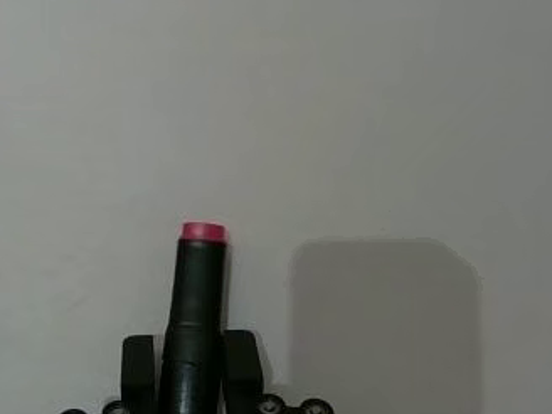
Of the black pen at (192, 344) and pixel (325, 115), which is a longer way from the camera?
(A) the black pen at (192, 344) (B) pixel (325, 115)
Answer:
B
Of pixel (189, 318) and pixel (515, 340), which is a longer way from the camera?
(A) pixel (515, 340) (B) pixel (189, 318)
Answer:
A
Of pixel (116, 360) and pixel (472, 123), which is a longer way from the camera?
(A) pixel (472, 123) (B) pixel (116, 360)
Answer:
A
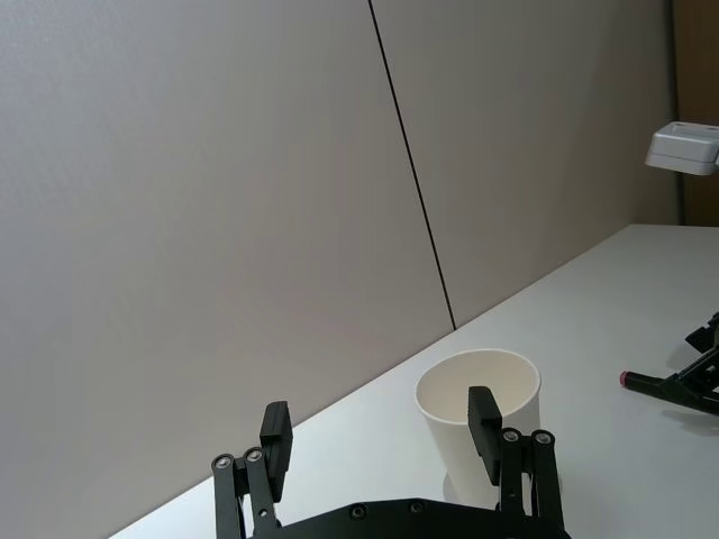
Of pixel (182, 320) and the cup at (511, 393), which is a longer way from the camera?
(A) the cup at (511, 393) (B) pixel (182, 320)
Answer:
B
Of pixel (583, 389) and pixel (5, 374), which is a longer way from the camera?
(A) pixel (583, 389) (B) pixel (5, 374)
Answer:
A
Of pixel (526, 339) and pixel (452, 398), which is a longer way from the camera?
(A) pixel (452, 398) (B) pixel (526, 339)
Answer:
B
